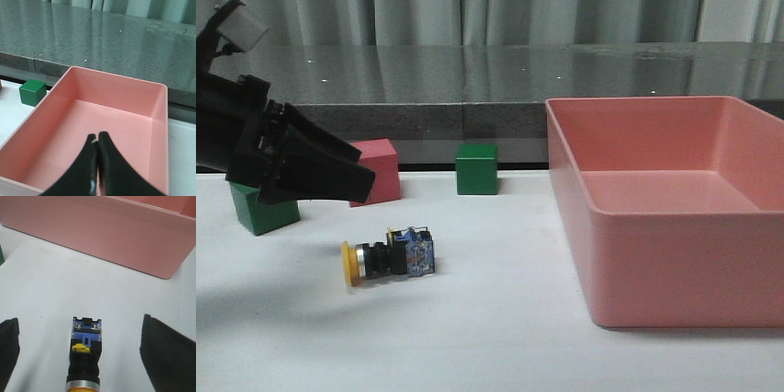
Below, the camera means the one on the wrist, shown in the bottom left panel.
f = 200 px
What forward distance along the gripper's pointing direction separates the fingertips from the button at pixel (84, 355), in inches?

2.0

